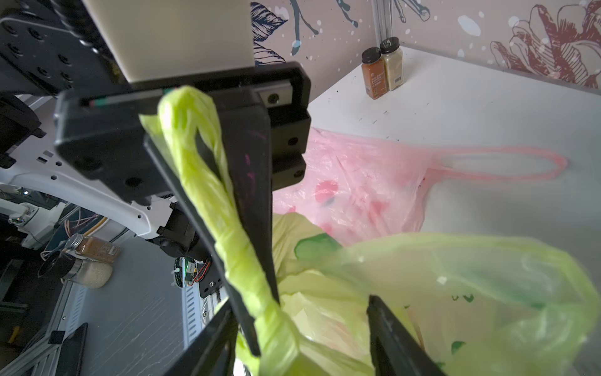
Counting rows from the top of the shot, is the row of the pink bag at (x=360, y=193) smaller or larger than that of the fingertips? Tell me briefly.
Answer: The row number is smaller for the pink bag at (x=360, y=193).
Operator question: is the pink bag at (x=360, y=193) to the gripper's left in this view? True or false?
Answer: False
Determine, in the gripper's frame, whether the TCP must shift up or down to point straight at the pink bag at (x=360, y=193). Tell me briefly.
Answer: Move the gripper down.
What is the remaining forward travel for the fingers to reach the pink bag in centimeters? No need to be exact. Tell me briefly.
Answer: 32cm forward.
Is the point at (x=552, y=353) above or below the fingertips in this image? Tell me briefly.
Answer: The point at (x=552, y=353) appears below the fingertips in the image.
